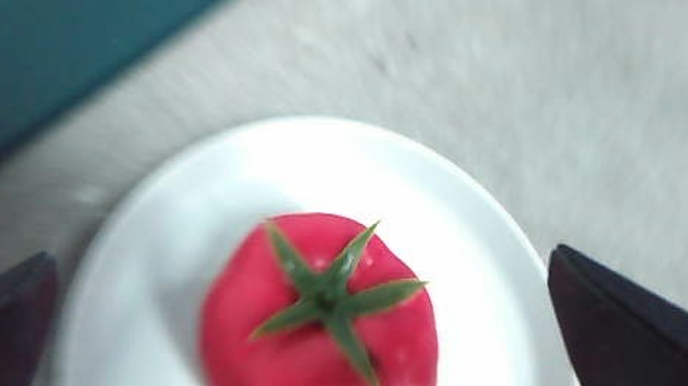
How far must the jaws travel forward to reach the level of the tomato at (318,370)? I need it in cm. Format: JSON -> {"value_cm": 5.3}
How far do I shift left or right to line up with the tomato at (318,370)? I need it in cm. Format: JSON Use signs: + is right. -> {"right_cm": 0.3}
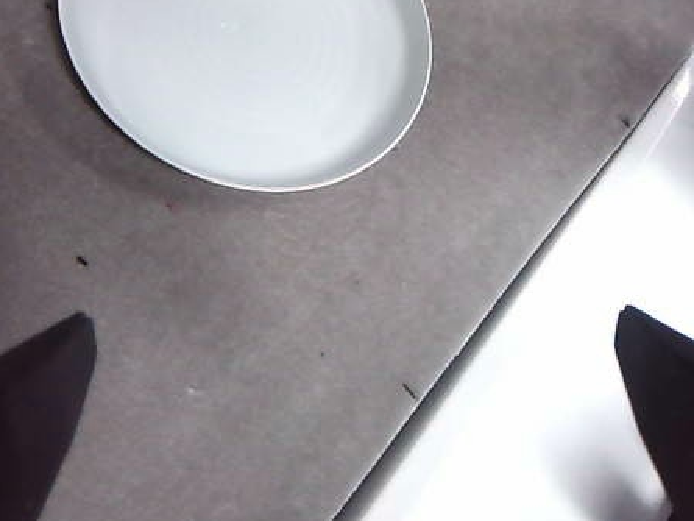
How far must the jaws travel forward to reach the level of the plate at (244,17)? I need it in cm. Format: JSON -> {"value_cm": 26.3}
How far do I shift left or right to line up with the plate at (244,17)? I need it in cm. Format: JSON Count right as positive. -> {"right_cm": -6.0}
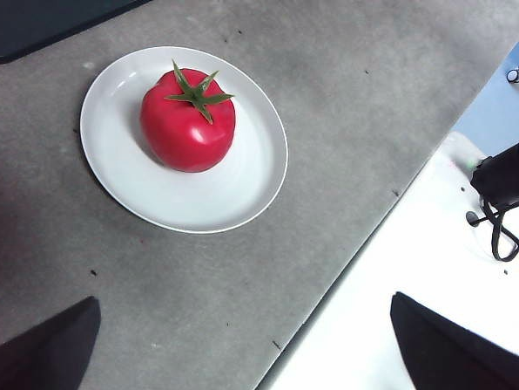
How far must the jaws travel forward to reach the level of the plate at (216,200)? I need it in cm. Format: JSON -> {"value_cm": 23.3}
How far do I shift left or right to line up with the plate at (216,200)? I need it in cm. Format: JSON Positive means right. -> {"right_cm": -2.9}
